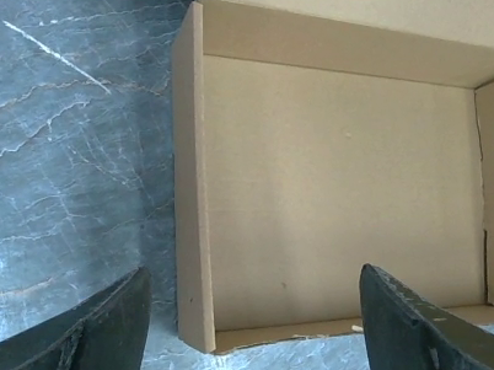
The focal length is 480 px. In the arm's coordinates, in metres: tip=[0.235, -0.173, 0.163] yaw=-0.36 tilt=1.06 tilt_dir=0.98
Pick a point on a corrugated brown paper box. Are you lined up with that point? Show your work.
Corrugated brown paper box: pixel (360, 110)
Spot straight below the gripper: (160, 281)
Error right in the image ≈ 0.142 m
Error up in the image ≈ 0.124 m
Image right, in the arm's axes = (cos(yaw), sin(yaw)) = (cos(-0.36), sin(-0.36)) = (0.936, -0.352)
Image up, in the arm's axes = (-sin(yaw), cos(yaw)) = (0.352, 0.936)
Move = error right × image right + error up × image up = 0.142 × (0.936, -0.352) + 0.124 × (0.352, 0.936) = (0.177, 0.066) m
Goal = tip + move = (0.235, -0.173) + (0.177, 0.066) = (0.412, -0.107) m
Length of the move = √(0.177² + 0.066²) = 0.189 m
Lined up (within 0.02 m)? 0.189 ≥ 0.02, so no
